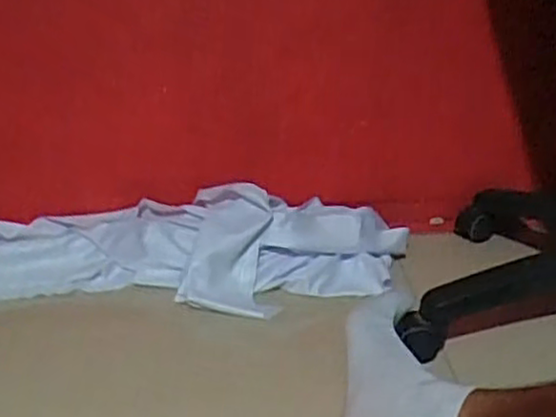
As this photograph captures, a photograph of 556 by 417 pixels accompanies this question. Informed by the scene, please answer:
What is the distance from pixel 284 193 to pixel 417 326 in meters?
0.434

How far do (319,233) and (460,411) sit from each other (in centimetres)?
42.2

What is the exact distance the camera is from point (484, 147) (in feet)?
3.797

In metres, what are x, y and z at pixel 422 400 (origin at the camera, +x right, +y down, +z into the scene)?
(0.142, 0.189, 0.680)

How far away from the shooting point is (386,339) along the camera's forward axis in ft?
2.469

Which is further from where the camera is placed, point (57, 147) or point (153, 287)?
point (57, 147)

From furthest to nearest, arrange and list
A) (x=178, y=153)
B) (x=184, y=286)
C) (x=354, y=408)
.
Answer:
(x=178, y=153)
(x=184, y=286)
(x=354, y=408)

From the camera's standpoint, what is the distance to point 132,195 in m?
1.261

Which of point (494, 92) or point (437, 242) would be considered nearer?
point (494, 92)

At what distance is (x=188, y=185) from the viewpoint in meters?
1.224

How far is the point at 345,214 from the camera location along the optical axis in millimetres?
1071

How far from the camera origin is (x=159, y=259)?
101.6 cm

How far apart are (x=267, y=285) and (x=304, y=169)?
210mm

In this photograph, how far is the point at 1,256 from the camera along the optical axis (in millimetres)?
1044

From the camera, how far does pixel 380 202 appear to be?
4.087 ft

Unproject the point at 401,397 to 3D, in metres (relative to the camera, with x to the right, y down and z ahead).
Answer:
(0.123, 0.188, 0.689)

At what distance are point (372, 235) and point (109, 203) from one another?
0.502 meters

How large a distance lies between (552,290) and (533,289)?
3.1cm

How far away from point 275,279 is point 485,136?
42.1 cm

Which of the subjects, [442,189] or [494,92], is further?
[442,189]

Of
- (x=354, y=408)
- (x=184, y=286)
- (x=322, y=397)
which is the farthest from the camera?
(x=184, y=286)

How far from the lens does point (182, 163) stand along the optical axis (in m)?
1.155

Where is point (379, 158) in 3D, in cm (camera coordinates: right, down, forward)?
(16.0, -7.8, 109.9)
